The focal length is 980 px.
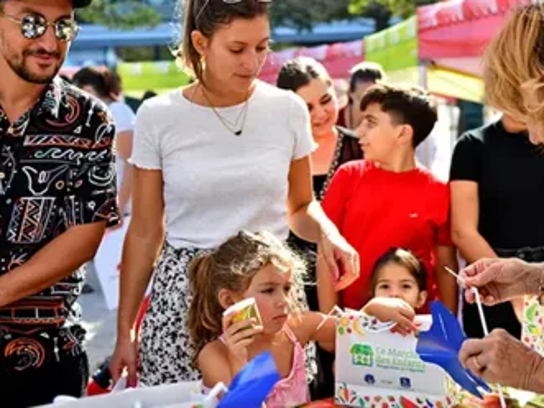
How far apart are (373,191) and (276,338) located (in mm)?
971

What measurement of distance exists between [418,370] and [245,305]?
50cm

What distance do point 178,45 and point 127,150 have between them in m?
3.13

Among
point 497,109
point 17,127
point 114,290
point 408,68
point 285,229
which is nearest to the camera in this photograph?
point 497,109

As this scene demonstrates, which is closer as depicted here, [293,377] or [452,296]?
[293,377]

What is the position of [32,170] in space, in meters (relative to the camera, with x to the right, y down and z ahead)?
(-0.59, -0.08, 2.45)

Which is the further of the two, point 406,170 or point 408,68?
point 408,68

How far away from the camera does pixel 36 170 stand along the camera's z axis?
2.46 metres

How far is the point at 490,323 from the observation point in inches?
147

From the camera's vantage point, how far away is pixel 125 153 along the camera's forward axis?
609 centimetres

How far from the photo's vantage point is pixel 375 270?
10.9ft

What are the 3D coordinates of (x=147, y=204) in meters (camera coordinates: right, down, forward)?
(-0.36, 0.00, 2.88)

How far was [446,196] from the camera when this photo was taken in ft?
11.9

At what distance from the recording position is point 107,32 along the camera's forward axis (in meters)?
44.3

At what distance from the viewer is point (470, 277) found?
232 cm

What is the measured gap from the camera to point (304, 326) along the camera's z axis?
282 centimetres

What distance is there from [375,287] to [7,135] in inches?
53.6

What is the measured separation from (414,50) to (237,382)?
8095 millimetres

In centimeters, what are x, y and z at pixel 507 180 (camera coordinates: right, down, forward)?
(88, -9, 365)

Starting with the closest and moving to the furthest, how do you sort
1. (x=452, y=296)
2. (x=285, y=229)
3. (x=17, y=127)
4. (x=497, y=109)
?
(x=497, y=109) < (x=17, y=127) < (x=285, y=229) < (x=452, y=296)

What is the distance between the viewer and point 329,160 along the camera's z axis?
14.1 ft

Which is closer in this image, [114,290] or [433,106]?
[433,106]

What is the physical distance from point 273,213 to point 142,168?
403 millimetres
